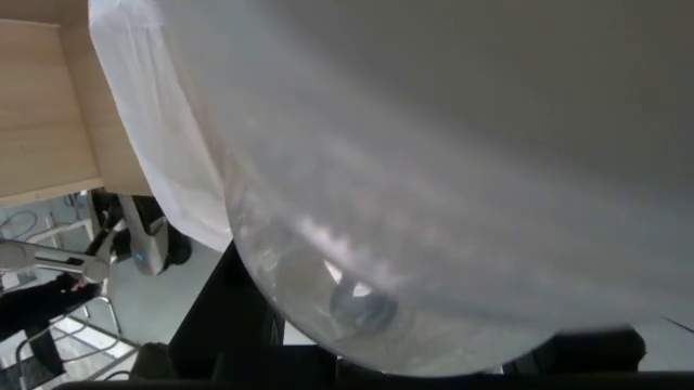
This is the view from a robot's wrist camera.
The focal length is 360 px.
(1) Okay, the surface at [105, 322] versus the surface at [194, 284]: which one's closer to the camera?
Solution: the surface at [194, 284]
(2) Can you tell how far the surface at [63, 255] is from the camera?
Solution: 1.54 meters
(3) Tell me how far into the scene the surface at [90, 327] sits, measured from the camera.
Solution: 2.63 meters
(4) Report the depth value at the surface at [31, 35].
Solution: 0.62 meters
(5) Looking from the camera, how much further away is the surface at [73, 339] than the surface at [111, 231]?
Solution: 0.98 meters
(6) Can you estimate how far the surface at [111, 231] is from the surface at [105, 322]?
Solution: 1.33 meters
